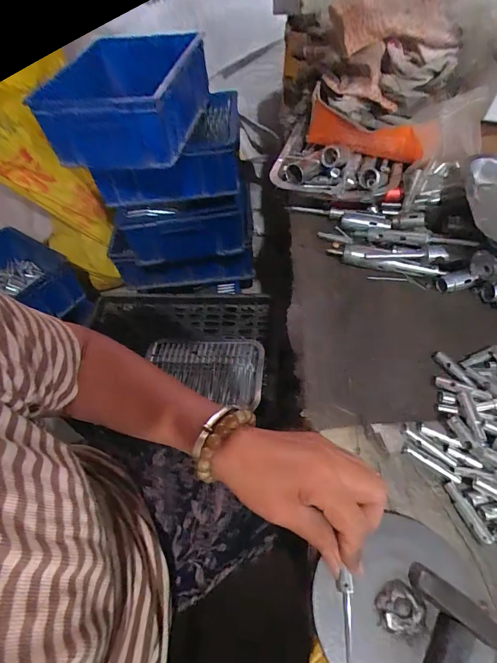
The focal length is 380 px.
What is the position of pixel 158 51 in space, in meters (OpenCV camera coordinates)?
(-0.196, -0.611, 0.827)

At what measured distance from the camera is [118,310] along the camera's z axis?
38.69 inches

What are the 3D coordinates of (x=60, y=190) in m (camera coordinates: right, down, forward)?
(-0.554, -0.416, 1.118)

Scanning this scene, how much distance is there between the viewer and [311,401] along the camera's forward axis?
400 millimetres

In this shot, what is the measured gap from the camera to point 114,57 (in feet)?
2.816

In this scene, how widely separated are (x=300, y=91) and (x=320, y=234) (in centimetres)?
25.9

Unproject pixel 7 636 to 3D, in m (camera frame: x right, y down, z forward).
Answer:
(-0.145, 0.183, 0.228)

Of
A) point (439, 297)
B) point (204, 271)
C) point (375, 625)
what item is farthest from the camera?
point (204, 271)

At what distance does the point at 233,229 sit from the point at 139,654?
0.802m

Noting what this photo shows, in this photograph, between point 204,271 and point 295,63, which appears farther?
point 204,271

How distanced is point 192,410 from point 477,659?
0.279m

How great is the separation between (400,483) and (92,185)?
1.181 m

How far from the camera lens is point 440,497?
0.338 metres

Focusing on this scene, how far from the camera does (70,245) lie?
1.367 meters

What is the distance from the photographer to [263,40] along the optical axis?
895mm

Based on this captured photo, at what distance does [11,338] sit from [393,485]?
1.154 feet

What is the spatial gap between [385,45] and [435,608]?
0.615m

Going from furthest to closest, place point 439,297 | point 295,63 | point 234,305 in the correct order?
point 234,305 → point 295,63 → point 439,297

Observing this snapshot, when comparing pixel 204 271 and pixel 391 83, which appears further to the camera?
pixel 204 271

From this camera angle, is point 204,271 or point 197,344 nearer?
point 197,344

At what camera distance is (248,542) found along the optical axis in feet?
1.628

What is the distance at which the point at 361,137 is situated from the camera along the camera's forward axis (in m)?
0.516

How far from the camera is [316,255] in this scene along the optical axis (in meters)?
0.523
